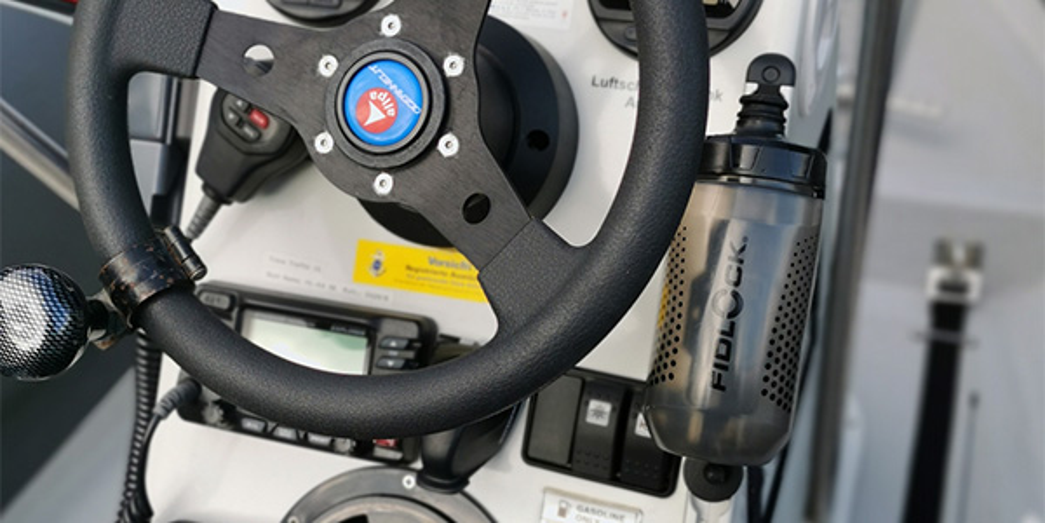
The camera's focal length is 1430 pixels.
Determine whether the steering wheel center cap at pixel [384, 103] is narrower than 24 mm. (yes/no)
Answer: No.
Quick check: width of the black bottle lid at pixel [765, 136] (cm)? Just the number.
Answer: 5.6
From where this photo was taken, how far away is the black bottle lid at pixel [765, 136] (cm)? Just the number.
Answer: 70.8
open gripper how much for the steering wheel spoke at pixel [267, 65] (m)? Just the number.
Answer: 0.041
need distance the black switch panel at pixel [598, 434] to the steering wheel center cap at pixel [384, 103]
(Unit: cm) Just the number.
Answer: 23.8
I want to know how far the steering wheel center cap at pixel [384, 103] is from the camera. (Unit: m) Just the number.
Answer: 0.695
